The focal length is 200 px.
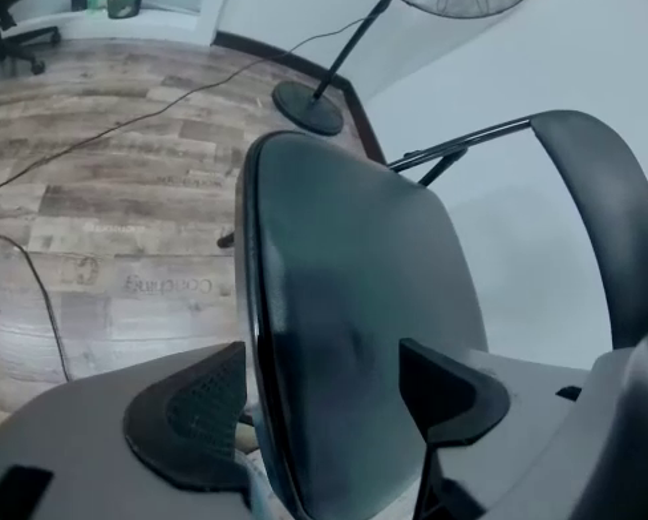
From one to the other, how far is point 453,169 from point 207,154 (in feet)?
2.913

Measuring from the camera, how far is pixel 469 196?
2.026 feet

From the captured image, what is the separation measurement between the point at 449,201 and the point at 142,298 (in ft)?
3.298

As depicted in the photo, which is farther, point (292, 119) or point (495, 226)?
point (292, 119)

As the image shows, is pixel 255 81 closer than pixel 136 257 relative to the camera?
No

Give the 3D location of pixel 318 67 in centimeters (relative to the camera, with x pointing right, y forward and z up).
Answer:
(-3.4, 97.2, 123.8)

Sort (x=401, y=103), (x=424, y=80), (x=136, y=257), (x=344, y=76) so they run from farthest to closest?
(x=344, y=76) → (x=401, y=103) → (x=424, y=80) → (x=136, y=257)

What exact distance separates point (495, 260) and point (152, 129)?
1.218 m

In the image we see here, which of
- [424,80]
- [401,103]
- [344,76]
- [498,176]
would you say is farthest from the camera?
[344,76]

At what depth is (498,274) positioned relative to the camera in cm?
54.9

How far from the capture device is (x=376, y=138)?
0.974 metres

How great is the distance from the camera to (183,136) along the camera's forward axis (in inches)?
20.15

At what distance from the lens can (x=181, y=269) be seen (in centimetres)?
43.2

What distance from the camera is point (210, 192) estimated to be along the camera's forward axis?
523 mm

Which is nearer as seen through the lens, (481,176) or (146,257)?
(146,257)

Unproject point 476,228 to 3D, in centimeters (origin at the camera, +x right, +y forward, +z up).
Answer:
(53.8, 60.8, 10.6)

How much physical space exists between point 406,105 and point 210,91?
910mm

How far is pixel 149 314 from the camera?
366 mm

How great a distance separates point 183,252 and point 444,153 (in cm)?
59.9

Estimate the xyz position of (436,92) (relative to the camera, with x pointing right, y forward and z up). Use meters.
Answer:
(0.503, 0.652, 0.732)

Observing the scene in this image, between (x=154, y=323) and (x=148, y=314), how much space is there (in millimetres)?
26

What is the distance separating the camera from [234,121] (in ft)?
2.086

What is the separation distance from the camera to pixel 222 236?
0.511 m
